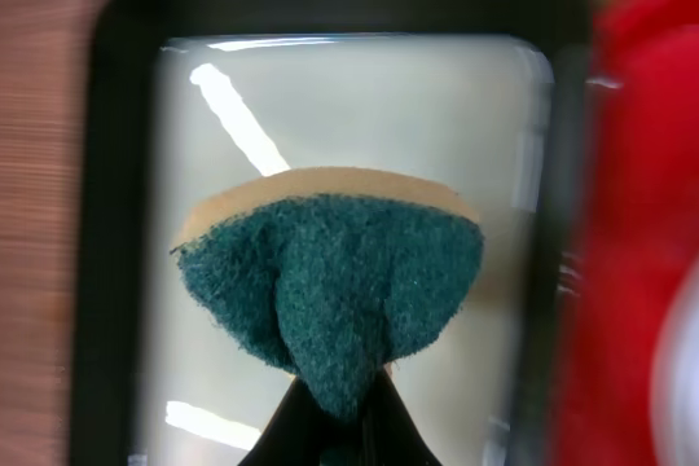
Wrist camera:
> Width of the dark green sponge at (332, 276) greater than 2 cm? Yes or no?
yes
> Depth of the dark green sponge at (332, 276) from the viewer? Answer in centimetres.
7.8 cm
